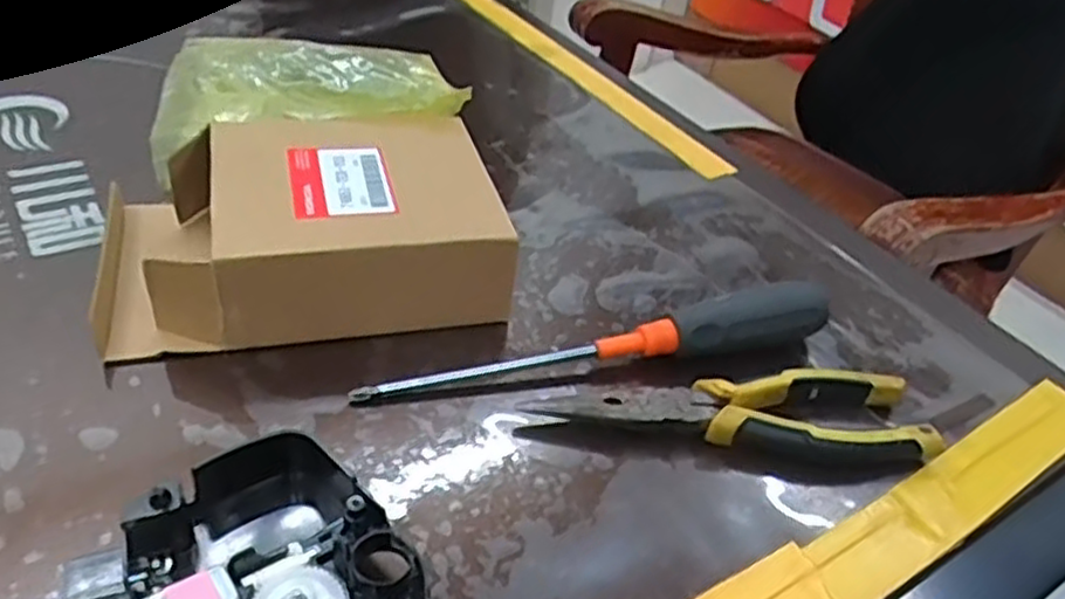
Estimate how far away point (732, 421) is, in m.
0.38
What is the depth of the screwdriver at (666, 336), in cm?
41.1
